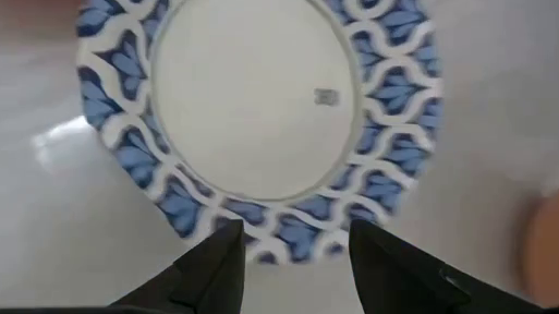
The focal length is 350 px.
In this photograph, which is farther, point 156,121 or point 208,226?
point 156,121

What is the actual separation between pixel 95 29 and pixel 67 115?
0.06 m

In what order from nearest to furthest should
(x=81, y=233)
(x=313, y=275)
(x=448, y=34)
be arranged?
(x=81, y=233) < (x=313, y=275) < (x=448, y=34)

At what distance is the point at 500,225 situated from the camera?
1.000ft

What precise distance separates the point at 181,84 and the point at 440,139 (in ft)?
0.65

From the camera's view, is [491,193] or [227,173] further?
[491,193]

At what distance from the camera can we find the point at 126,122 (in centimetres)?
15.5

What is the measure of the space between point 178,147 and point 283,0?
0.12 m

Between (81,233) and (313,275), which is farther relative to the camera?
(313,275)

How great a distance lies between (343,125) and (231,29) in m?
0.10

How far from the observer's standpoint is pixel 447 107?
284 millimetres

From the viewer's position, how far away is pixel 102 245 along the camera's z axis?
18.3 centimetres

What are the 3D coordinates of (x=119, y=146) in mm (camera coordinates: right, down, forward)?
(-69, -4, 149)

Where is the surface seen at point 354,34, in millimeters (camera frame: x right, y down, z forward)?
(51, -83, 248)

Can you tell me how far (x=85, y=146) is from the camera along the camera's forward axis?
0.18 m

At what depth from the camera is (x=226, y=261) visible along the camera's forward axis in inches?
2.99

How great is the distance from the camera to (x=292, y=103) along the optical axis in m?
0.24

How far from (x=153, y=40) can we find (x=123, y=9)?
0.03 metres

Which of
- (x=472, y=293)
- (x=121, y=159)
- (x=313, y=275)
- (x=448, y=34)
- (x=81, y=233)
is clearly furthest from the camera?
(x=448, y=34)

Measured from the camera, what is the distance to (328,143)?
0.807ft

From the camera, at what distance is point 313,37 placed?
24.3 centimetres

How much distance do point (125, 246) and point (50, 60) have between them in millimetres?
107

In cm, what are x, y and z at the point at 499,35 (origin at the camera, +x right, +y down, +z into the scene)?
(19.4, -10.7, 32.3)
